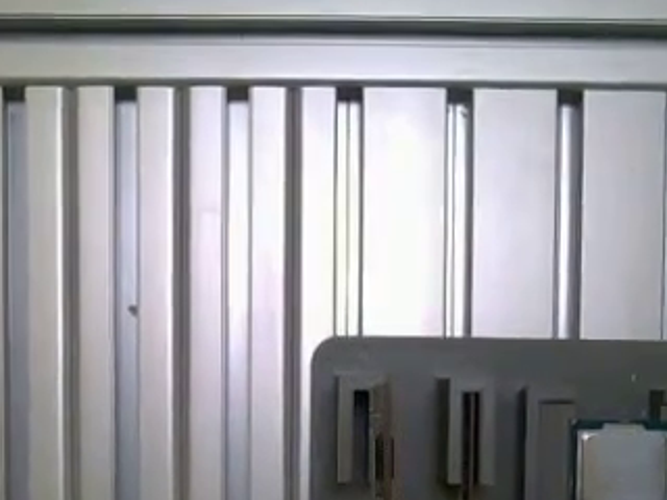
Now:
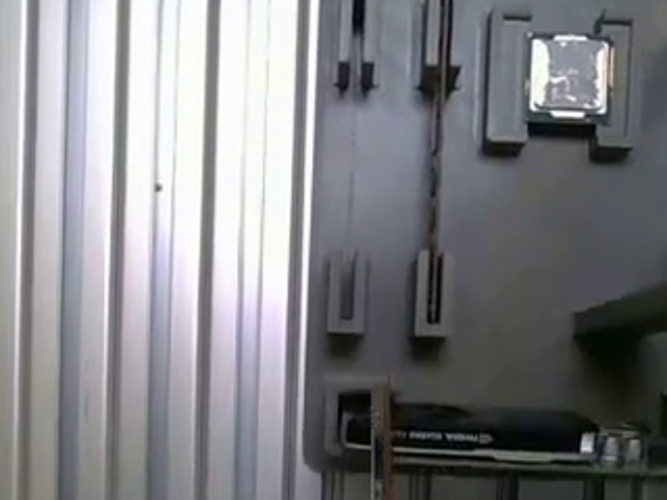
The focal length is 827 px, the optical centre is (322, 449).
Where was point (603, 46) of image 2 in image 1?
[664, 437]
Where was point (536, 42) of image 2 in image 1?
[582, 433]
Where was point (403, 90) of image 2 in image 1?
[419, 490]
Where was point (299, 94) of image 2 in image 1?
[289, 484]
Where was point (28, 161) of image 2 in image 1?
out of view
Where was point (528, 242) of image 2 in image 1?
out of view
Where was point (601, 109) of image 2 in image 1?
out of view
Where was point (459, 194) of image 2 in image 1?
out of view
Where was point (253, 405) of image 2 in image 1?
out of view
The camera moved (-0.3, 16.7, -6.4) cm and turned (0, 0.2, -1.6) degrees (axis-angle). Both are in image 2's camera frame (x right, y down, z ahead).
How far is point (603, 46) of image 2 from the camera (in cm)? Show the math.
Same point in image 1: (664, 437)
Lens distortion: small
Corrected for the turn = (664, 437) rotated by (0, -0.2, 1.6) degrees = (661, 447)
Disparity in y = 447 − 46 = 401 px
Pixels from centre = 447 − 449 = -2 px
Depth = (focal length × move down − pixels from centre × move ahead) / disparity = (827 × 16.7 − (-2) × (-6.4)) / 401 = (13810.9 − 12.8) / 401 = 13798.1 / 401 = 34.4 cm
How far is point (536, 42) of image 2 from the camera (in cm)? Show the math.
Same point in image 1: (582, 433)
Lens distortion: small
Corrected for the turn = (582, 433) rotated by (0, -0.2, 1.6) degrees = (579, 440)
Disparity in y = 440 − 42 = 398 px
Pixels from centre = 440 − 449 = -9 px
Depth = (focal length × move down − pixels from centre × move ahead) / disparity = (827 × 16.7 − (-9) × (-6.4)) / 398 = (13810.9 − 57.6) / 398 = 13753.3 / 398 = 34.6 cm
